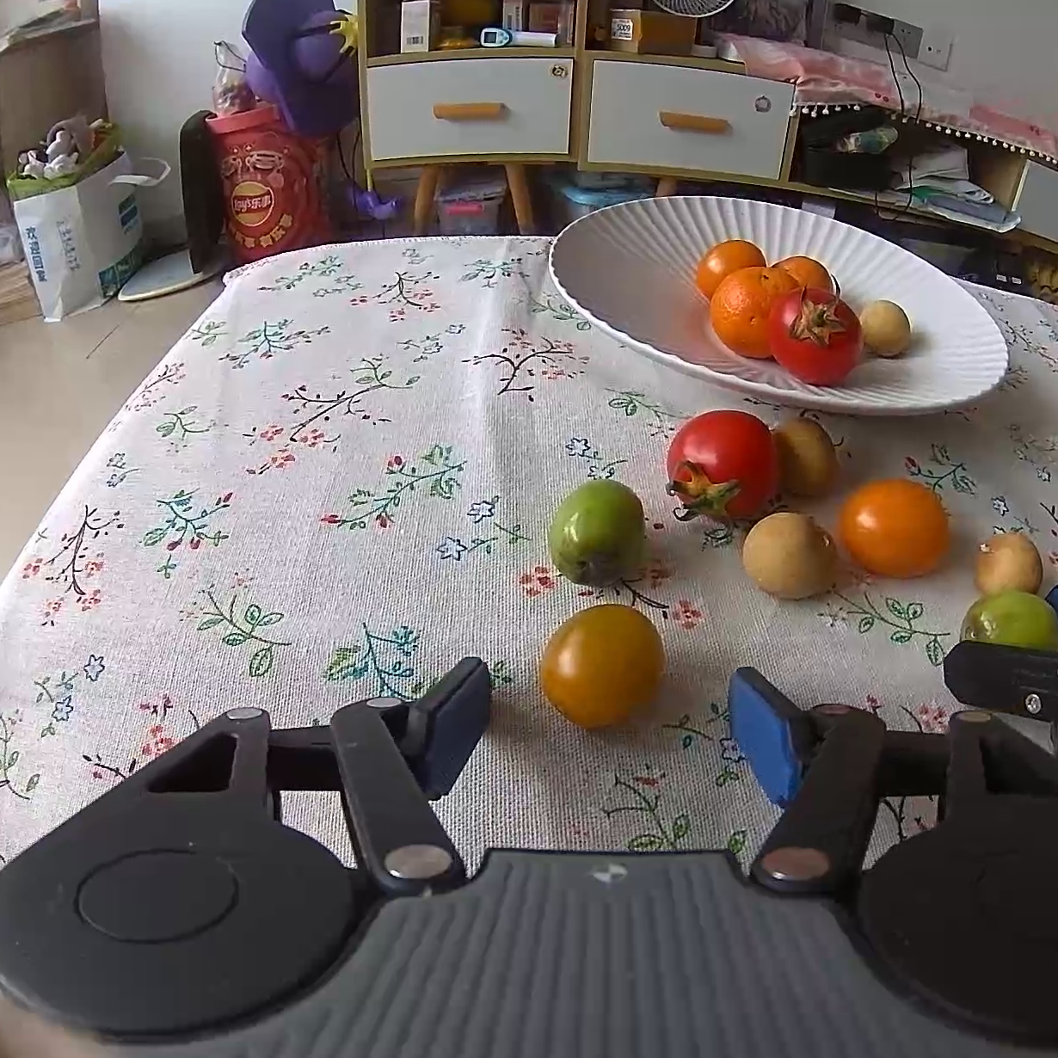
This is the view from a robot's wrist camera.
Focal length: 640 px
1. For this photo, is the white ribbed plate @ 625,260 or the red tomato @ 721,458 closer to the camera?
The red tomato.
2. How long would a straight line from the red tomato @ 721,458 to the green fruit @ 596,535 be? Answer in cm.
About 5 centimetres.
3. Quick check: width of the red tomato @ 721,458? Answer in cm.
About 4 centimetres.
